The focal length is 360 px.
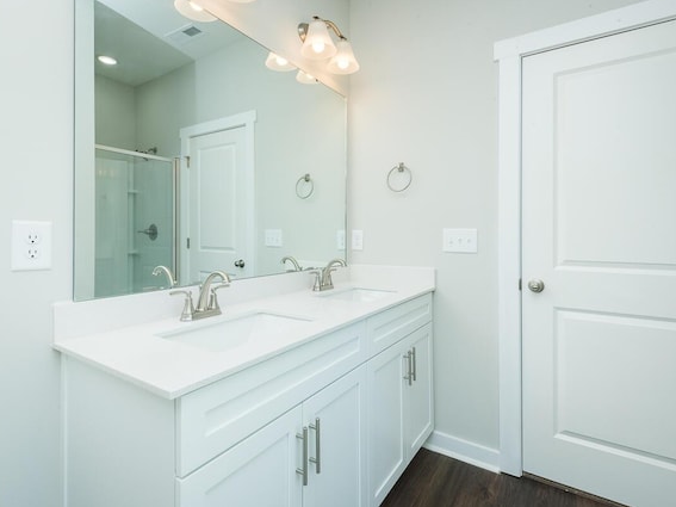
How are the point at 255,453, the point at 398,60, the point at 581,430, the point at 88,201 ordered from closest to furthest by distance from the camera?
the point at 255,453, the point at 88,201, the point at 581,430, the point at 398,60

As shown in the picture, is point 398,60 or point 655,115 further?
point 398,60

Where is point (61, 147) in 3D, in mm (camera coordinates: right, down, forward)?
(-756, -290, 985)

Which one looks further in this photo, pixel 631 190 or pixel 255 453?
pixel 631 190

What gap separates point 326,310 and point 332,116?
1249mm

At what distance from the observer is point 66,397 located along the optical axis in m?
0.97

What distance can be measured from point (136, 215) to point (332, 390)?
835 mm

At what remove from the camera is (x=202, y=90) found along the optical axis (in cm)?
138

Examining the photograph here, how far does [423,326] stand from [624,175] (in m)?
1.05

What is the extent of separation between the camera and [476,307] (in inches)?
70.9

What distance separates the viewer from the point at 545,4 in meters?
1.61

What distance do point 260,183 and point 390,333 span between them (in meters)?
0.87

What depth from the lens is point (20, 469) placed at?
92 centimetres

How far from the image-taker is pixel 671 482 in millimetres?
1425

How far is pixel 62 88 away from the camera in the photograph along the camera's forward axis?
983mm

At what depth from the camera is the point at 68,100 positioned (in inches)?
39.2

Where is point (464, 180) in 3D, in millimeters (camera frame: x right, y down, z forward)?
(627, -361, 1814)

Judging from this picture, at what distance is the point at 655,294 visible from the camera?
4.72ft

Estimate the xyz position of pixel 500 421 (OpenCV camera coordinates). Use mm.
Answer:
(769, 798, 1737)

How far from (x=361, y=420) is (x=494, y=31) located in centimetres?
181

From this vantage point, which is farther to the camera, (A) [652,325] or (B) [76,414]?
(A) [652,325]

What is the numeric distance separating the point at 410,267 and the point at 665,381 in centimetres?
112

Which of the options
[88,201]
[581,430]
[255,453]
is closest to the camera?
[255,453]
